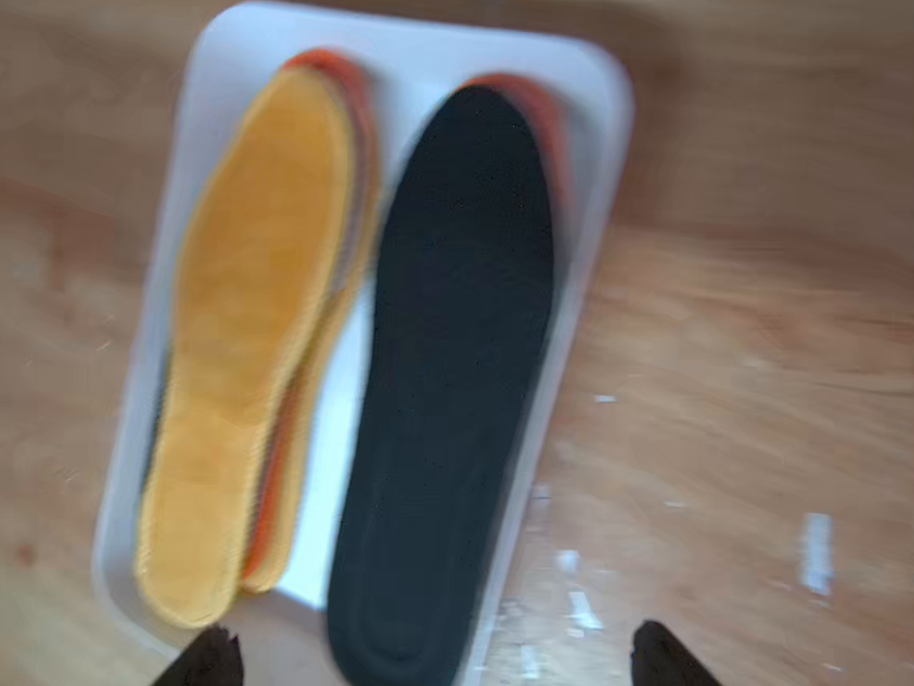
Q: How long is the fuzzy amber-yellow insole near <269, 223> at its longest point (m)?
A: Approx. 0.244 metres
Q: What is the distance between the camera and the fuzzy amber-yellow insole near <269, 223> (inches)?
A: Approx. 9.4 inches
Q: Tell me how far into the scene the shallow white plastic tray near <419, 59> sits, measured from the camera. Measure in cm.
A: Approx. 22.9 centimetres
